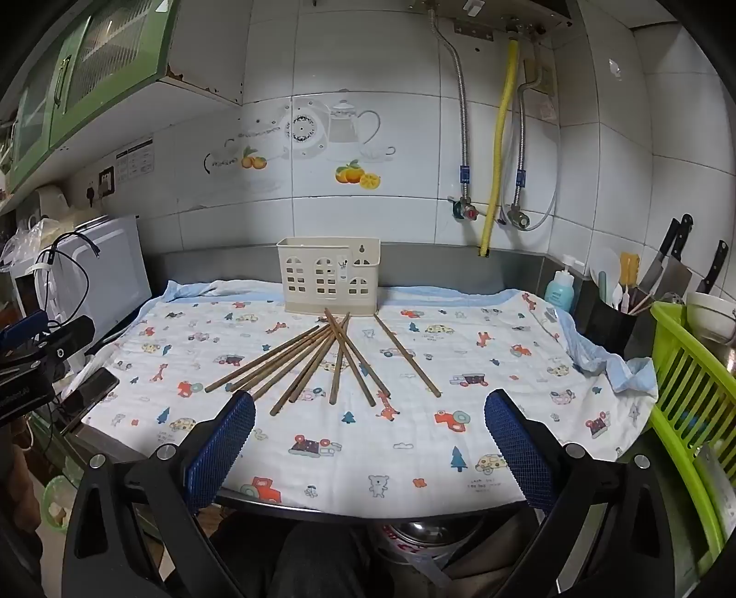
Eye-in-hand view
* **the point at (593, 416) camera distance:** 0.277 m
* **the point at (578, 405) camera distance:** 0.322 m
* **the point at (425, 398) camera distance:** 0.365 m
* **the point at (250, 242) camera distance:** 0.648 m
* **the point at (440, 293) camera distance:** 0.659 m
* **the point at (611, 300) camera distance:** 0.399 m
